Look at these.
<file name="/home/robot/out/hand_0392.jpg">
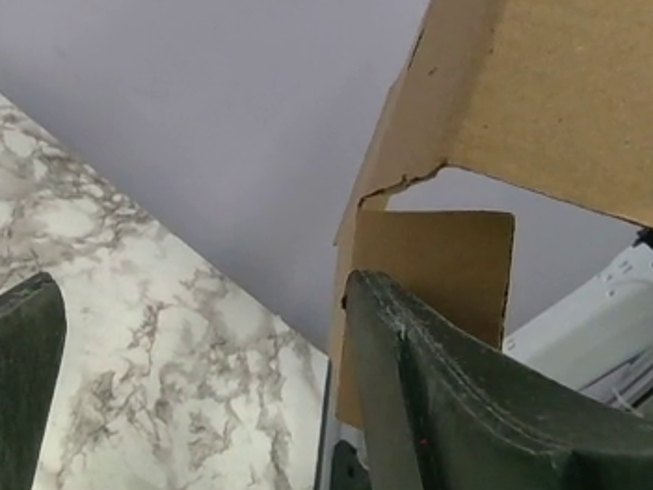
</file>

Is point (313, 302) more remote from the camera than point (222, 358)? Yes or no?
Yes
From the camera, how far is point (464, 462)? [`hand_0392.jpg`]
I'd say 81 millimeters.
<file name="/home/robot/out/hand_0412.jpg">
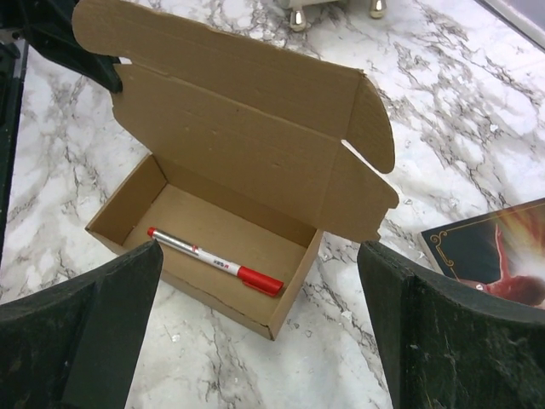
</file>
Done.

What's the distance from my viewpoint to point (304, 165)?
232 millimeters from the camera.
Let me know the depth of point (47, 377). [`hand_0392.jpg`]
Approximately 133 millimeters.
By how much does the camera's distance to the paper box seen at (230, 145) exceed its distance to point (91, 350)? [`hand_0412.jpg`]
by 166 millimeters
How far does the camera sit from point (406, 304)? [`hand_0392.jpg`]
Estimated at 124 millimeters.
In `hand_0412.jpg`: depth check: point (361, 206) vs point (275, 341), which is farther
I'd go with point (275, 341).
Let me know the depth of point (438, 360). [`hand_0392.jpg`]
98 millimeters or so.
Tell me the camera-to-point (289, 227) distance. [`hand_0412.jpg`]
Roughly 300 millimeters from the viewpoint.
